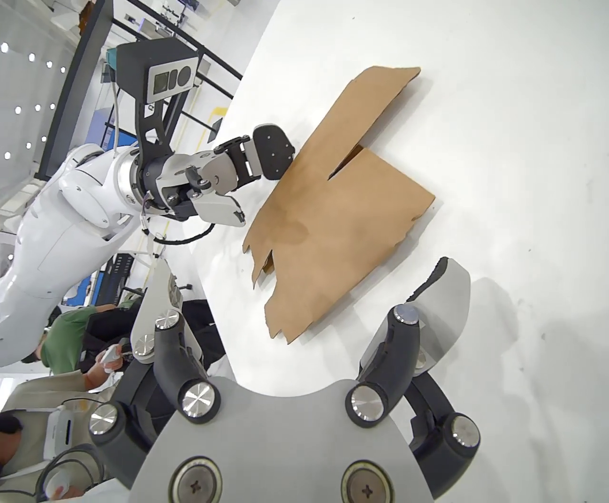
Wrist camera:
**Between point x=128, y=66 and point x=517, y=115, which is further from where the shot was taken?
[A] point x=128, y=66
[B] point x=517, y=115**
A

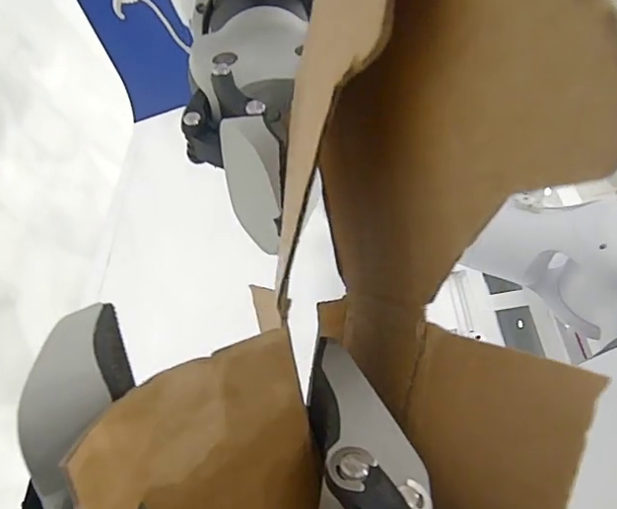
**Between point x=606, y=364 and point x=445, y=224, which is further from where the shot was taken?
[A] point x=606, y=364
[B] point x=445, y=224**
A

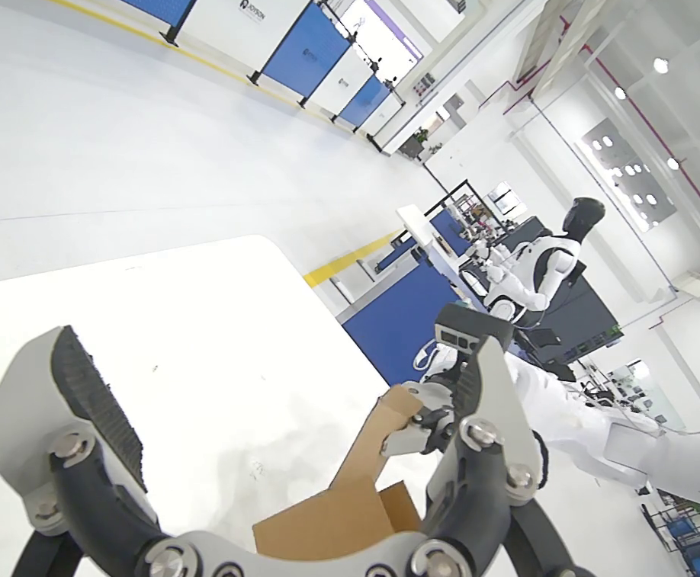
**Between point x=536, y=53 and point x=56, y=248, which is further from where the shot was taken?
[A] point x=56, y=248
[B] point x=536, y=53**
B

